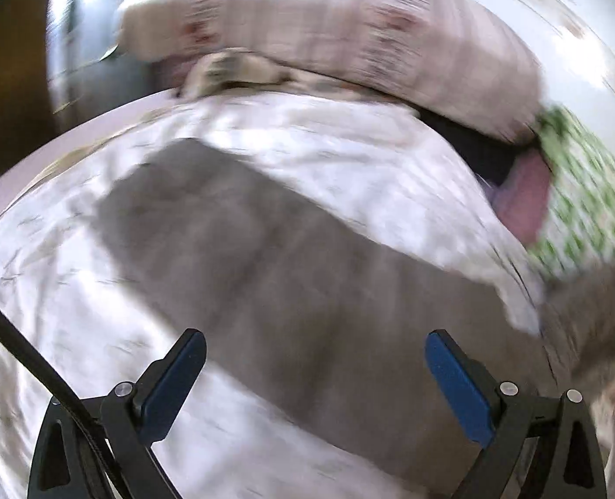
Q1. How far are the spot at [210, 257] and the spot at [225, 282] from each other in inches?
A1. around 0.8 inches

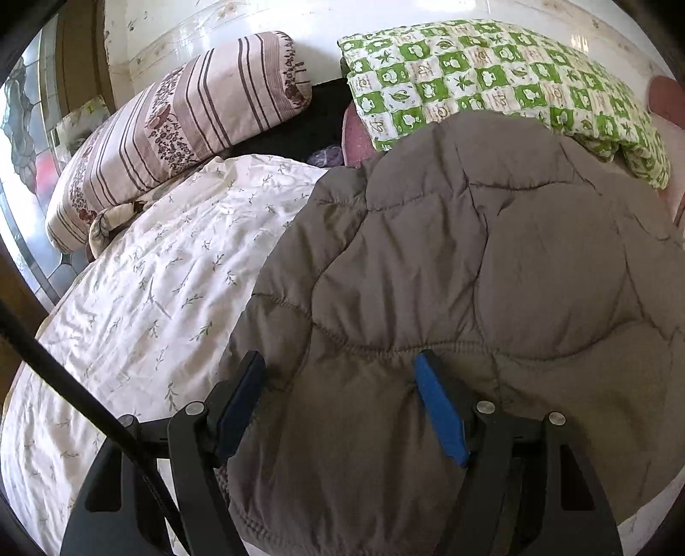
Q2. How far are the spot at [497, 109] and the spot at [235, 214] from each other in inches?
A2. around 16.1 inches

